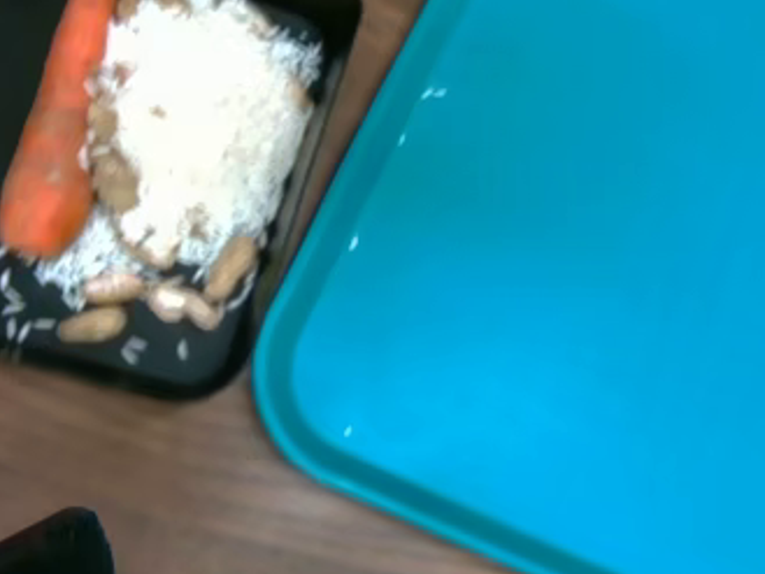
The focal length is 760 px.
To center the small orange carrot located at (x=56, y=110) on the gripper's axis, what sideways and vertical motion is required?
14.9 cm left and 1.0 cm up to line up with the small orange carrot located at (x=56, y=110).
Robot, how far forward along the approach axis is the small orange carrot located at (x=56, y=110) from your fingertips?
Close to 19.9 cm.
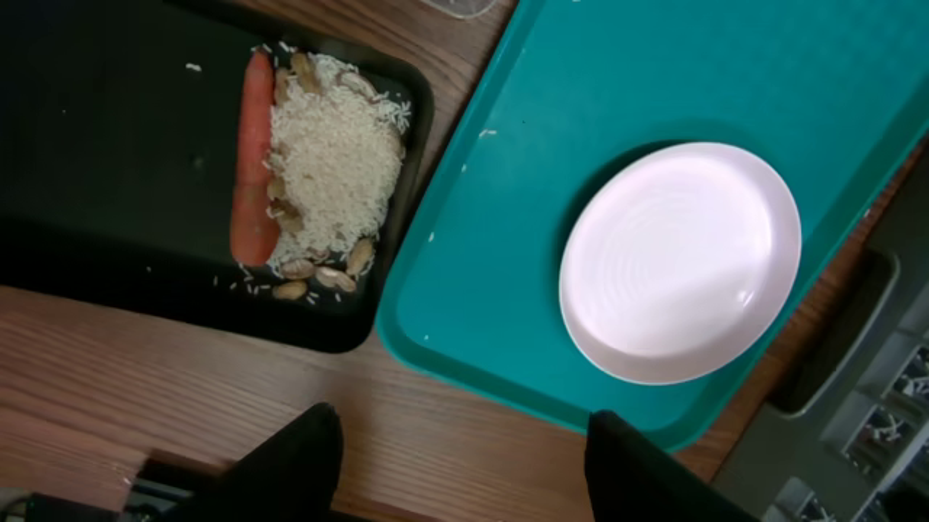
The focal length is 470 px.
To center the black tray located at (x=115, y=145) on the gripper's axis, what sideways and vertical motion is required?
21.4 cm left and 1.0 cm up to line up with the black tray located at (x=115, y=145).
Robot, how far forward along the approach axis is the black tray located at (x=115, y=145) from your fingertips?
Close to 21.7 cm.
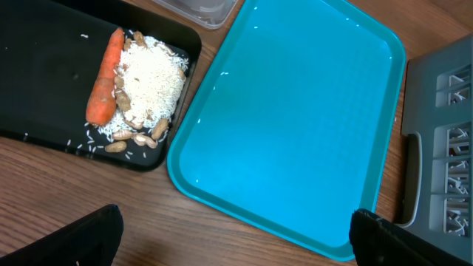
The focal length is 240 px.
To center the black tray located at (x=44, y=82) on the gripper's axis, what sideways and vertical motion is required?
22.2 cm left and 0.5 cm up to line up with the black tray located at (x=44, y=82).
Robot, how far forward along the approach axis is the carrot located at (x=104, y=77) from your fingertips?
Close to 20.1 cm.
